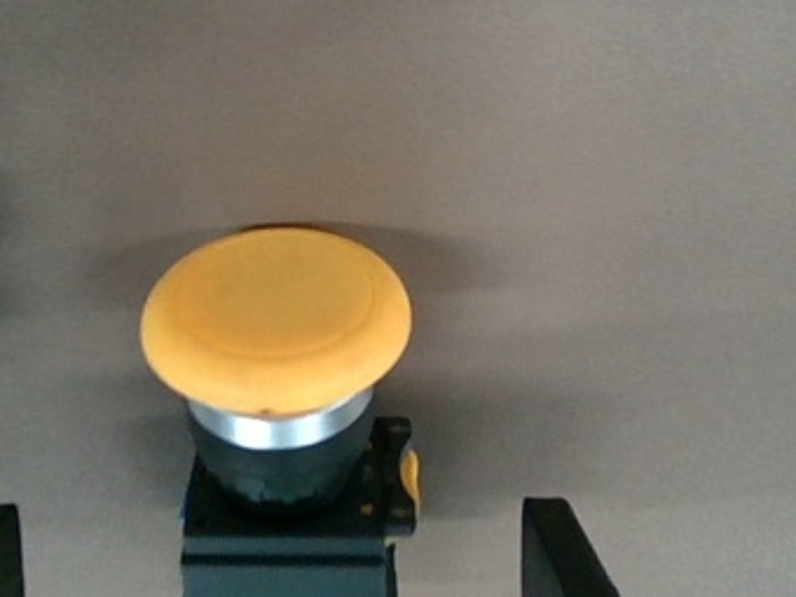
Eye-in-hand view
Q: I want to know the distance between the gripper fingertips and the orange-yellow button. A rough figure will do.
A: 56 millimetres
